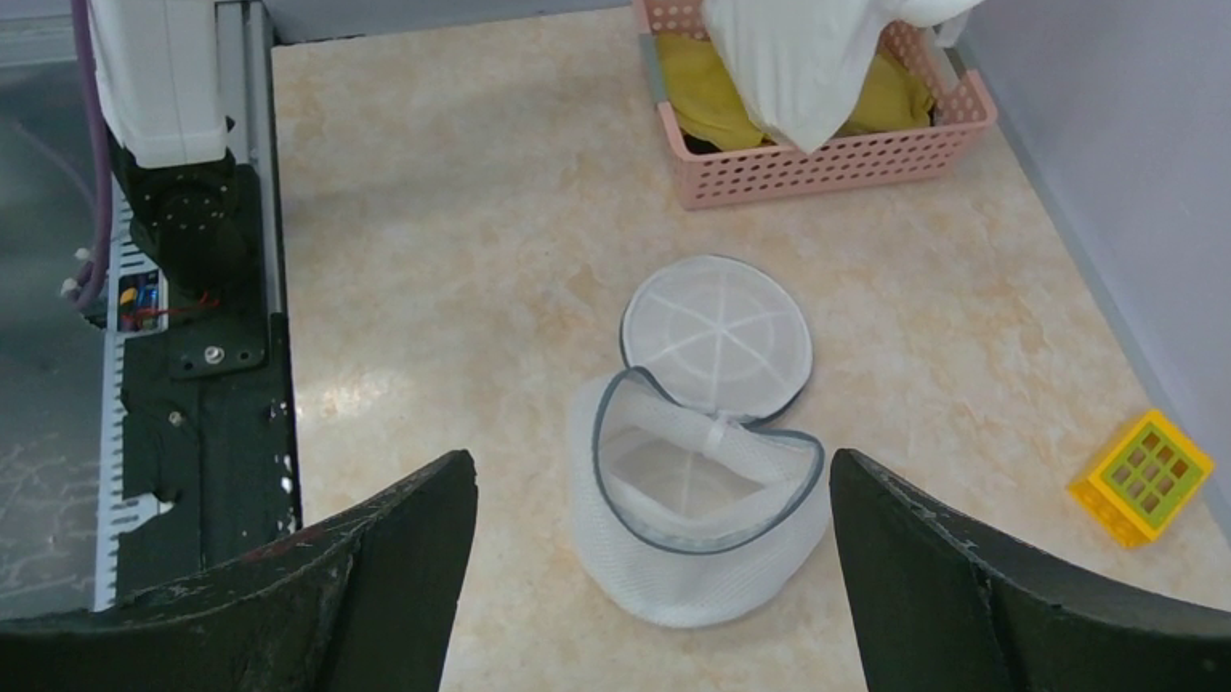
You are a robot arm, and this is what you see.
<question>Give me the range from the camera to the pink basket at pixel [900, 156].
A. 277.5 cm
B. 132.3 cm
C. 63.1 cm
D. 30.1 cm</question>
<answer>C. 63.1 cm</answer>
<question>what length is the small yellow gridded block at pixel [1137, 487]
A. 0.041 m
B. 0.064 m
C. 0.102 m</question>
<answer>C. 0.102 m</answer>
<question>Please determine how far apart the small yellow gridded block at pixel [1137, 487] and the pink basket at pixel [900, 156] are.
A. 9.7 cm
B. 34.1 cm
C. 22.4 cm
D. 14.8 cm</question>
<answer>B. 34.1 cm</answer>
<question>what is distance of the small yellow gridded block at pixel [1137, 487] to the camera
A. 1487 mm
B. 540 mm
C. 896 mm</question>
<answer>B. 540 mm</answer>
